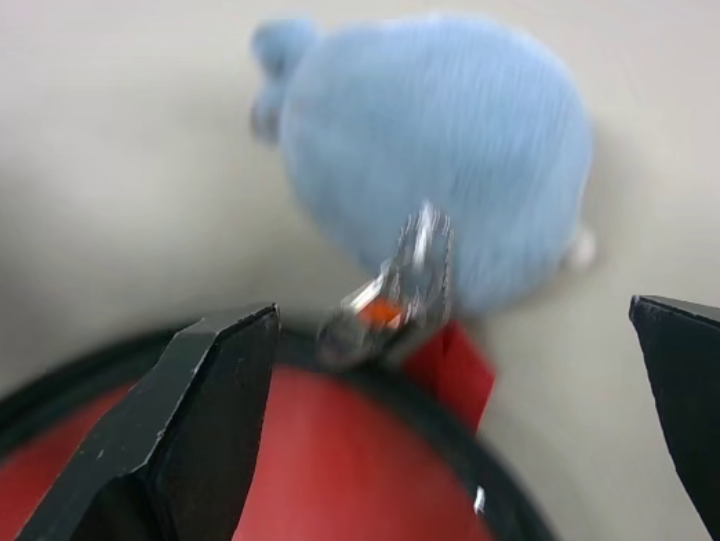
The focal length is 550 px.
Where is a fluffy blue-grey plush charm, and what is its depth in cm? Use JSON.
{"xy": [448, 111], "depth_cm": 13.8}
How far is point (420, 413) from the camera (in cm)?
13.4
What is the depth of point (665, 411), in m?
0.091
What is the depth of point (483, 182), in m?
0.137
